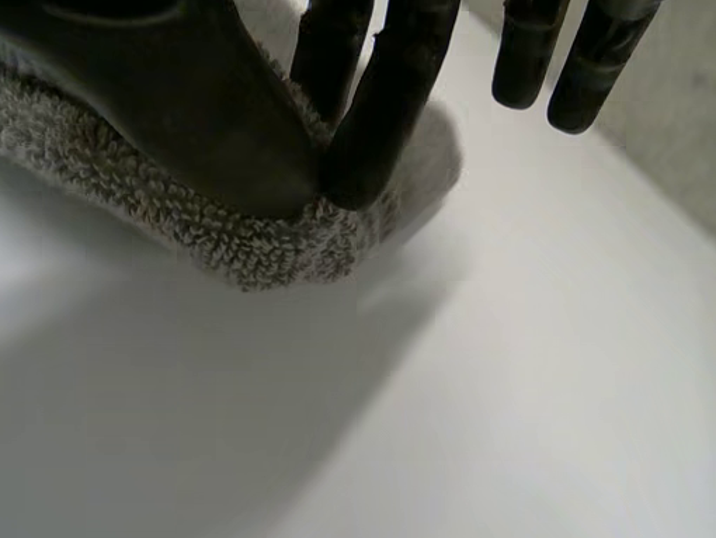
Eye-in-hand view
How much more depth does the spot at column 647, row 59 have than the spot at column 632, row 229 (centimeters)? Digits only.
13.1
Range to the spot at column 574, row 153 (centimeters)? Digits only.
50.8
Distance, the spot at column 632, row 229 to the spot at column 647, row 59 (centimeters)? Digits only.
24.9
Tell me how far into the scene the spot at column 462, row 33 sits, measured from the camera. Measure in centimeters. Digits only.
57.6
